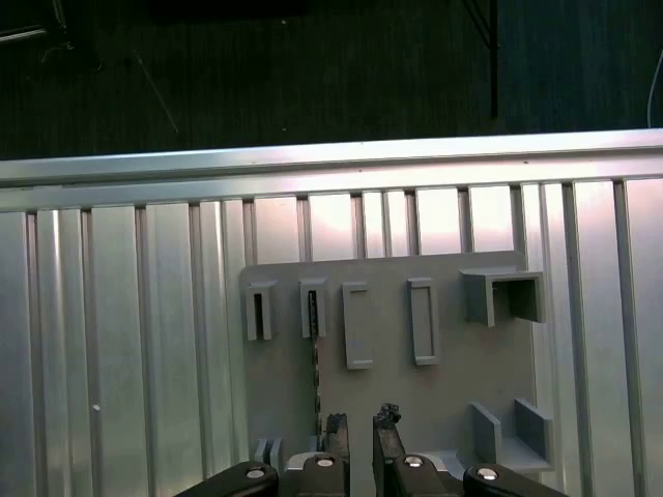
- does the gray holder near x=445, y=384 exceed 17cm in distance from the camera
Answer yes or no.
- yes
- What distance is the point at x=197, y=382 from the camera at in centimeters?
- 29.6cm
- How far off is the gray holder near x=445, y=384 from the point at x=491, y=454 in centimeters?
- 5.2cm
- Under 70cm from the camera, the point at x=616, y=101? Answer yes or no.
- no
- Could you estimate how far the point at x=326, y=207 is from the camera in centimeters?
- 30.2cm
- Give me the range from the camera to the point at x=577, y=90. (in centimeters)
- 116.0cm
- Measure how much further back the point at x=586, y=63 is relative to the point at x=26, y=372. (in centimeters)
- 87.5cm
